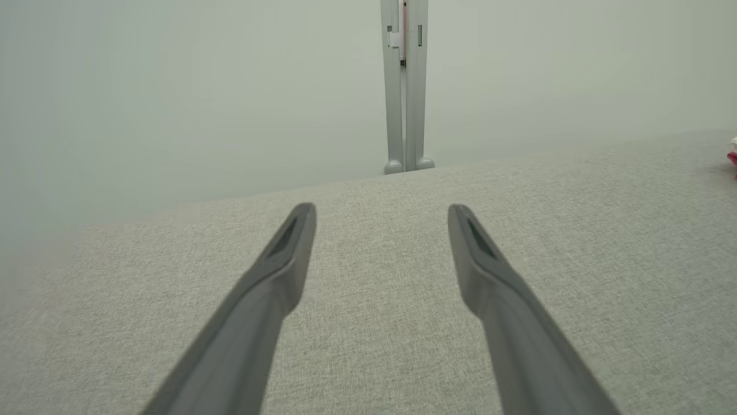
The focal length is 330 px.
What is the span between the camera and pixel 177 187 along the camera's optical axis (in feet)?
2.176

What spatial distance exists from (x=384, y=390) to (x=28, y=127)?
29.53 inches

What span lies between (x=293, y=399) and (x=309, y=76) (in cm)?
54.1

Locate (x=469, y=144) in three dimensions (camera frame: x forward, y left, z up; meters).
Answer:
(0.717, -0.222, 0.139)

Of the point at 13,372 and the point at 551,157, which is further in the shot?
the point at 551,157

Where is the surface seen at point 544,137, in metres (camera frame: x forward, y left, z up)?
(0.737, -0.400, 0.159)

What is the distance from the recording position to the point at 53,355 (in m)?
0.216

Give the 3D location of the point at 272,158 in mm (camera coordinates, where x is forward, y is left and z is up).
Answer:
(667, 193, 98)

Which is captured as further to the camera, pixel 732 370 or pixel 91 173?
pixel 91 173

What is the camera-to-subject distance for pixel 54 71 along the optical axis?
51.8 cm

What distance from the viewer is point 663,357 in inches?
7.11

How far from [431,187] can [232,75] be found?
1.401 feet

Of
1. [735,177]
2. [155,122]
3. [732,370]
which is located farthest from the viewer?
[155,122]

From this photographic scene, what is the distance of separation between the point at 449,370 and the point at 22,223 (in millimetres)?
877

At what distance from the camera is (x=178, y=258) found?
28.9 cm

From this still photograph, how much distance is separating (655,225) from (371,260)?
24.4 cm

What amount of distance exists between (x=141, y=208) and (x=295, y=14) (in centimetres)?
48.9

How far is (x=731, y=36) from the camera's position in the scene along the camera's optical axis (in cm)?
67.5

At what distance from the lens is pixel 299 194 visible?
37.0 cm

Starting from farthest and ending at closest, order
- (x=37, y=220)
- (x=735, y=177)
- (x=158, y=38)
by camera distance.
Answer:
(x=37, y=220)
(x=158, y=38)
(x=735, y=177)

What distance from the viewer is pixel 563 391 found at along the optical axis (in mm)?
54

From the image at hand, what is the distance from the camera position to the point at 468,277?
0.282ft

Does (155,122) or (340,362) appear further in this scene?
(155,122)
